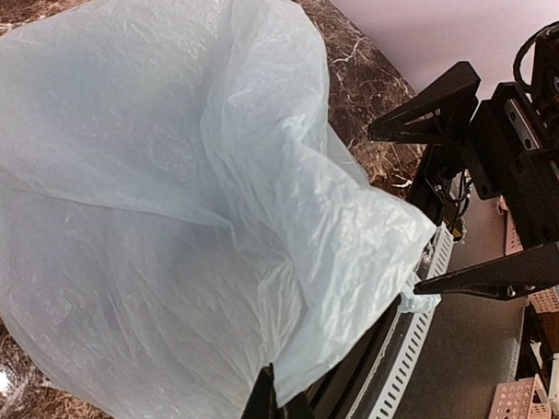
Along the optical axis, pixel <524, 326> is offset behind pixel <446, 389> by 0.21 m.
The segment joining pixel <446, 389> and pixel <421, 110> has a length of 0.39 m.
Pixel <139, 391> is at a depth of 0.19 m.
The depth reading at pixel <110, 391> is 0.18 m.
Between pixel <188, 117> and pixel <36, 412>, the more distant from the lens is pixel <188, 117>.
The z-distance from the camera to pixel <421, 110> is 0.17 m.
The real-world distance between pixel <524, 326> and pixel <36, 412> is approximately 0.88 m.
